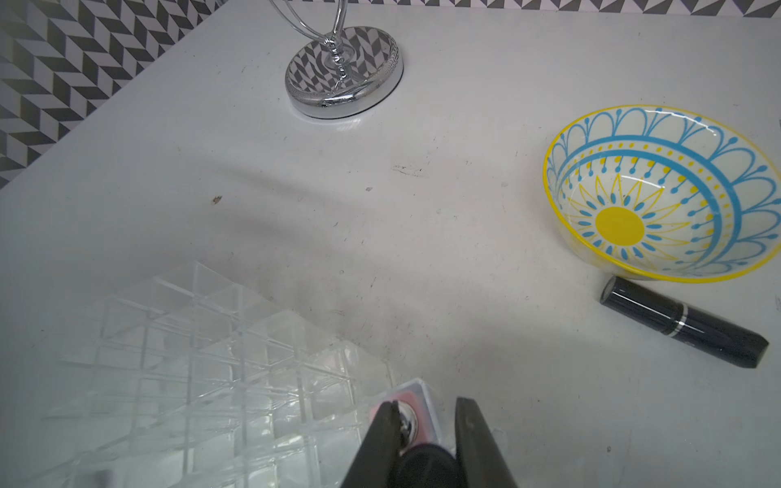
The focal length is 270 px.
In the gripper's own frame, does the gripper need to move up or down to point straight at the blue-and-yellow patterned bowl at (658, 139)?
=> You'd move up.
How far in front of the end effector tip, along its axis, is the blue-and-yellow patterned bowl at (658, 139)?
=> 0.135 metres along the approach axis.
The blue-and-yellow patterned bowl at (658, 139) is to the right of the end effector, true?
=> Yes
